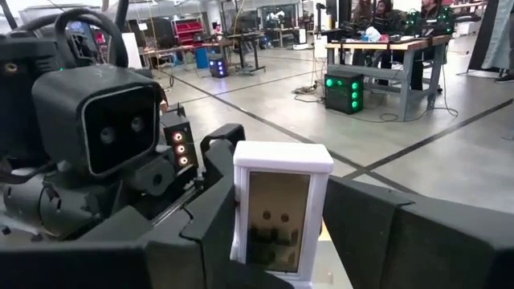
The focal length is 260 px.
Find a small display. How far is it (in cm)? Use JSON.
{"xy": [279, 189], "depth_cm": 9.4}
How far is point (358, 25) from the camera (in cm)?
331.4
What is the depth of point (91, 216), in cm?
14.0
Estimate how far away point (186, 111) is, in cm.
424.2
